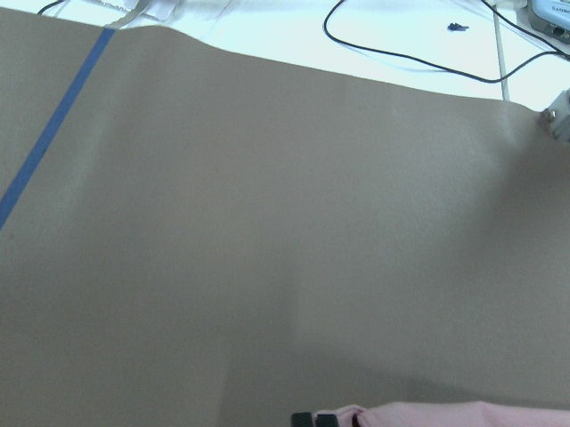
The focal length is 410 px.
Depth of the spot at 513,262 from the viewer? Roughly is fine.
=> approximately 27 centimetres
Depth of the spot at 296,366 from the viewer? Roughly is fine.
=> approximately 23 centimetres
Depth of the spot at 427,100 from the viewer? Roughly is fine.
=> approximately 34 centimetres
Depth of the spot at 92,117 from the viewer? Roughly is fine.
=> approximately 30 centimetres
